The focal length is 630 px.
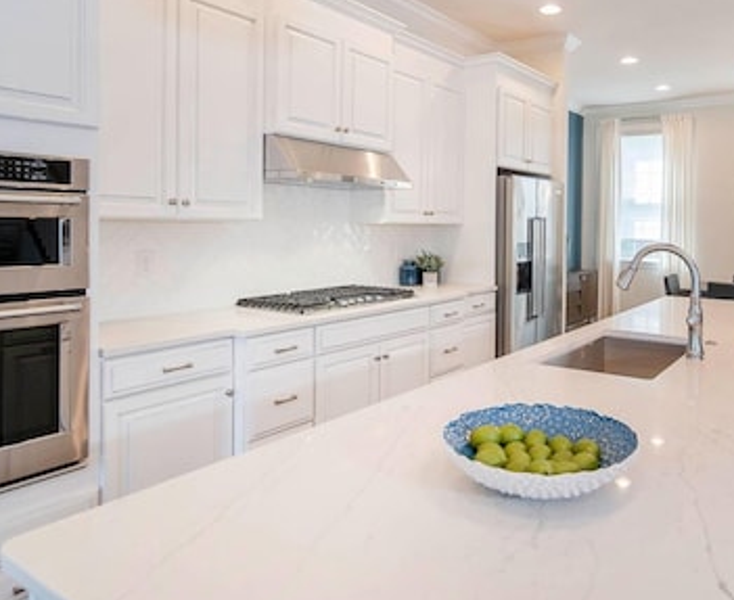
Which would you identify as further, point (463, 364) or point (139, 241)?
point (463, 364)

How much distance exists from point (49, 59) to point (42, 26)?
0.32ft

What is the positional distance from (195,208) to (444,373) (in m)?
1.79

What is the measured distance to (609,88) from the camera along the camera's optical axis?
6524 millimetres

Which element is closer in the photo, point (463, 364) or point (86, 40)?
point (86, 40)

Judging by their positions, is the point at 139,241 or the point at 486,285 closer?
the point at 139,241

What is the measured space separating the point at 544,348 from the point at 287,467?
130cm

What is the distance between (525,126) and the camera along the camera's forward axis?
4.43 metres

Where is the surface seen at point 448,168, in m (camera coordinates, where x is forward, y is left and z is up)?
(4.18, -0.56, 0.91)

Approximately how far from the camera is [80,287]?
6.82 ft

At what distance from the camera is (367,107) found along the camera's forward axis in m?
3.40

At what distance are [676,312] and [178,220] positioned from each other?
7.69 ft

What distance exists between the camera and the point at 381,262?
163 inches

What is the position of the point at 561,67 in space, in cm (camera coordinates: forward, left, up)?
(472, -155, 185)

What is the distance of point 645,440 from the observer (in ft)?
4.26

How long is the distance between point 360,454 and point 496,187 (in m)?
3.27

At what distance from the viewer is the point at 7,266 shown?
75.5 inches

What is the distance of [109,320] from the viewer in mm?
2713

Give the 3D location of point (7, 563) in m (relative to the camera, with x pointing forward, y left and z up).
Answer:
(0.91, 0.46, -0.34)

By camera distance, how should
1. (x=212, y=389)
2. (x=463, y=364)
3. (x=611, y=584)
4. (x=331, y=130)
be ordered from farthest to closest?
1. (x=463, y=364)
2. (x=331, y=130)
3. (x=212, y=389)
4. (x=611, y=584)

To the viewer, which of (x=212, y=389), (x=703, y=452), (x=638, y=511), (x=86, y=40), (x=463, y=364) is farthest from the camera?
(x=463, y=364)

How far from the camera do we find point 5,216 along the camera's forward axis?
1.89 meters

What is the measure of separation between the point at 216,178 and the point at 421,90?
67.5 inches
